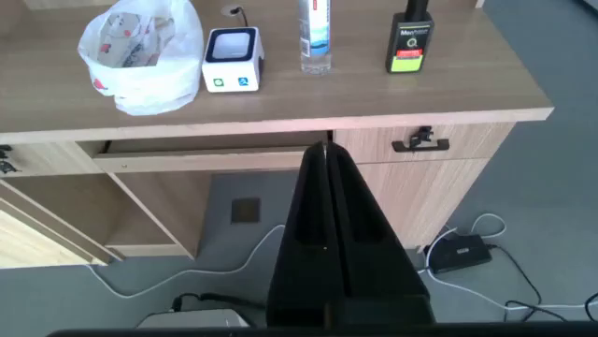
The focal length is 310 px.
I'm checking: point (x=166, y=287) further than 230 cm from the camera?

No.

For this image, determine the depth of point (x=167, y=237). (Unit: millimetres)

Approx. 1039 mm.

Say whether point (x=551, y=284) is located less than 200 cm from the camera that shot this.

Yes.

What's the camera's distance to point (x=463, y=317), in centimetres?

Approx. 104.1 cm.

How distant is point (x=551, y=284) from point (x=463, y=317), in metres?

Approx. 0.356 m.

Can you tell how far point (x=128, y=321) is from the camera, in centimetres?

Approx. 100.5 cm.

